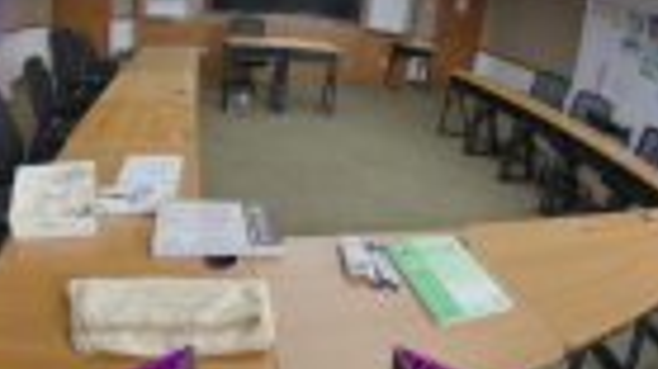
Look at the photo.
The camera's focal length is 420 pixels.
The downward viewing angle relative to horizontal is 25°.
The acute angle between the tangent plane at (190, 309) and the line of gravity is 84°.
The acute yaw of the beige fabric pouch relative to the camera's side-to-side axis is 15°.
